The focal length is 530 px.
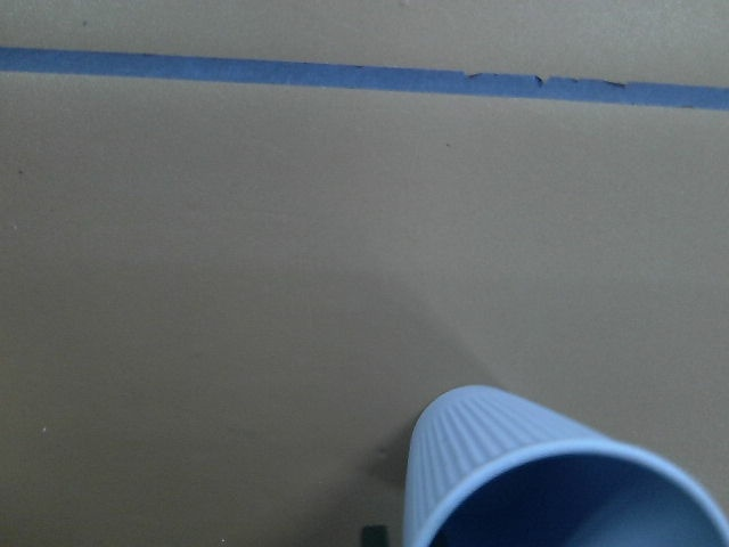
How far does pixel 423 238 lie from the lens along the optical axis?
226mm

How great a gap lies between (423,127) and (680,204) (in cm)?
11.6

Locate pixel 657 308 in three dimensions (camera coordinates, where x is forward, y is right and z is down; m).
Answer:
(0.229, 0.127, 0.014)

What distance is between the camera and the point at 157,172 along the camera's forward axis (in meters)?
0.22

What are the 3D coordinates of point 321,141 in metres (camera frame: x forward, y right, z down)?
(0.224, -0.018, -0.057)

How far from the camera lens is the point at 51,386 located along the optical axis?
22.4 centimetres

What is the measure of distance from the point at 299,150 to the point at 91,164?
0.09m

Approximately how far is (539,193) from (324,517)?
0.17 metres

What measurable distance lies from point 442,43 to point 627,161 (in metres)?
0.09

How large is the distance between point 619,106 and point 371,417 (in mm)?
170

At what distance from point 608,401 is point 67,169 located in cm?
25.1

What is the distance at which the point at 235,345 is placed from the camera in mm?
225

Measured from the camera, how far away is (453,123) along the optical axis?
225 mm

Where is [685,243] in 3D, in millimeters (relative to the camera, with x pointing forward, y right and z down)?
(229, 139, -14)

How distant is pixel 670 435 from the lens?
0.758 ft

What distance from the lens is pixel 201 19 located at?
221 millimetres

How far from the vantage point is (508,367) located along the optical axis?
0.23m

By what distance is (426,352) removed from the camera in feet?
0.75
